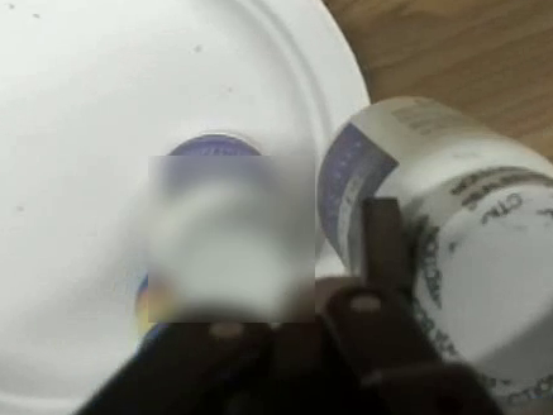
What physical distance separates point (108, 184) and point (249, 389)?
251 millimetres

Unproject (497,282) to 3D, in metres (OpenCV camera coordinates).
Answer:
(0.038, 0.013, 0.157)

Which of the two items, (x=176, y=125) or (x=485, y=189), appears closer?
(x=485, y=189)

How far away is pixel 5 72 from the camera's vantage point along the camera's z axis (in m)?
0.337

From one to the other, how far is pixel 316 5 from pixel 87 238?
12.6 cm

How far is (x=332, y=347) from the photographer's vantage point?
120mm

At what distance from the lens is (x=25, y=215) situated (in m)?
0.358

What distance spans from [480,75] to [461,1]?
0.103ft

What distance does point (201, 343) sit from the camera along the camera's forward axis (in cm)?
11.7

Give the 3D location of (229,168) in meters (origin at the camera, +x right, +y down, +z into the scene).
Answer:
(-0.015, -0.013, 0.312)

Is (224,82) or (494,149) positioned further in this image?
(224,82)

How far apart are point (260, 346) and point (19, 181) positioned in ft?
0.831

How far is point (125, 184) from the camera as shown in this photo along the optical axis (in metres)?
0.359

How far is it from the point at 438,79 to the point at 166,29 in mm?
108

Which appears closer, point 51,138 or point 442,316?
point 442,316

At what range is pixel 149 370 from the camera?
113 millimetres

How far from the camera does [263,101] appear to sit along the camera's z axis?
355 millimetres

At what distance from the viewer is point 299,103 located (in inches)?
13.76

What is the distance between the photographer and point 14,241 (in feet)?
1.183

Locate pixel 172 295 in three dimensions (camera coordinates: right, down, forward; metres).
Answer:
(-0.032, 0.027, 0.292)
